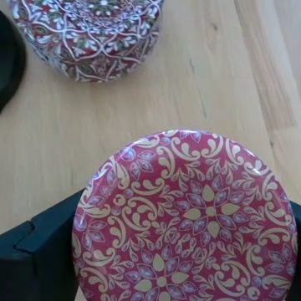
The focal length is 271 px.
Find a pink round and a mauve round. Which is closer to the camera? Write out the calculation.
Pink round: at (184, 212), depth ≈ 7.6 cm
Mauve round: at (89, 38), depth ≈ 10.2 cm
Depths: 7.6 < 10.2
Closer: pink round
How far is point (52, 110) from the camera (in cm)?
13.7
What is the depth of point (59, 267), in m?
0.072
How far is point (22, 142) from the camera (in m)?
0.133
